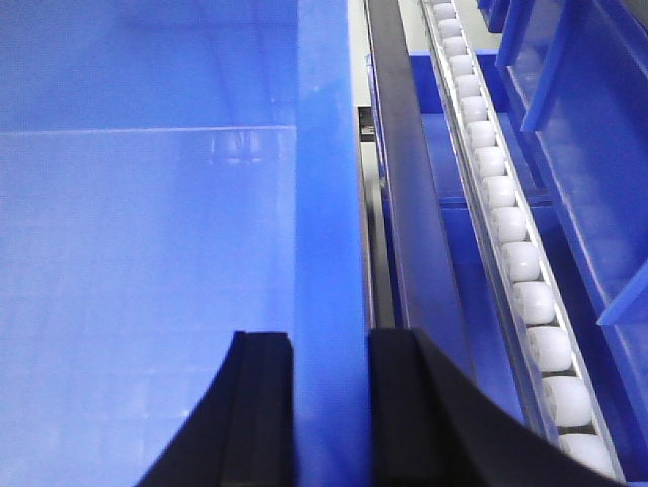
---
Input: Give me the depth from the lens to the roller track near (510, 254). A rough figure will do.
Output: The roller track near (510, 254) sits about 41cm away.
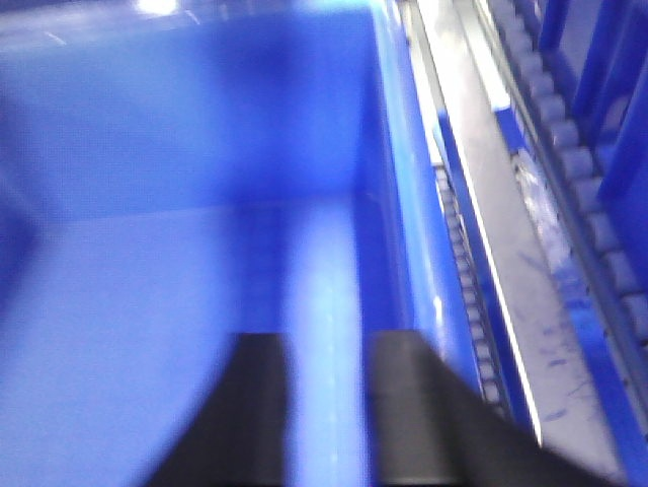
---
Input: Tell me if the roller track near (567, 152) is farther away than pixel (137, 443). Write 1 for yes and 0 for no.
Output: 1
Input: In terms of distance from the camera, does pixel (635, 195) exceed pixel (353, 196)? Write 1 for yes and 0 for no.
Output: 0
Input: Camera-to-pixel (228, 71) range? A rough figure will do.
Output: It's roughly 35cm from the lens.
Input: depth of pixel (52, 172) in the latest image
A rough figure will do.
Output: About 41cm from the camera.
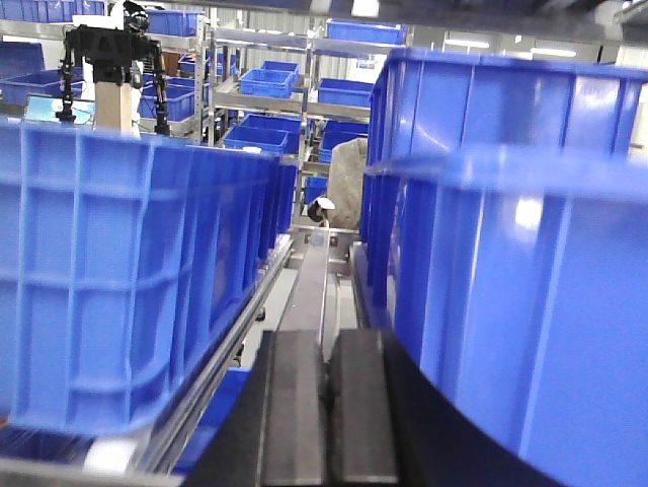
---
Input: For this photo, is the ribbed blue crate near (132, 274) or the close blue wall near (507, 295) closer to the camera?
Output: That would be the close blue wall.
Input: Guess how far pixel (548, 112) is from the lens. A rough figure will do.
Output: It's 65cm away.
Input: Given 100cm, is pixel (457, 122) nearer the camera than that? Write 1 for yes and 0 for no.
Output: 1
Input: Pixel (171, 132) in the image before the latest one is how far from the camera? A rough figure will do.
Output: 38cm.
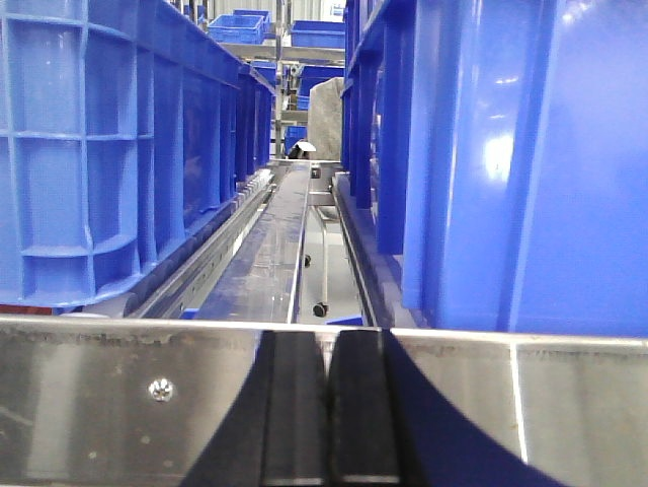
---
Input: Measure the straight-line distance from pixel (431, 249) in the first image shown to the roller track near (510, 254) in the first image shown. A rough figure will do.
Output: Straight line: 10cm.
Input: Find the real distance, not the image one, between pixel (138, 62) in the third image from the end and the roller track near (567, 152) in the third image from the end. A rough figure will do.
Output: Close to 34cm.
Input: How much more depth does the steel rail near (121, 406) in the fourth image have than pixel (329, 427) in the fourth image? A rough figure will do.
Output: 12cm.
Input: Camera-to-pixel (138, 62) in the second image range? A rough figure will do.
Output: It's roughly 34cm from the lens.
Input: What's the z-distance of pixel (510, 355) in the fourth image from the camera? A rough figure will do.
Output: Maybe 23cm.
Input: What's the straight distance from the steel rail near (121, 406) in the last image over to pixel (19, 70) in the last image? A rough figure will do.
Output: Roughly 15cm.
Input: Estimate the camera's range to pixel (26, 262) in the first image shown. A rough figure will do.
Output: I'd say 30cm.
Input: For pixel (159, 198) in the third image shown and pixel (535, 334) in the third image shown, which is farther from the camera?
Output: I think pixel (159, 198) in the third image shown.
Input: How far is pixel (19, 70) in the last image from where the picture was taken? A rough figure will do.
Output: 22cm from the camera.
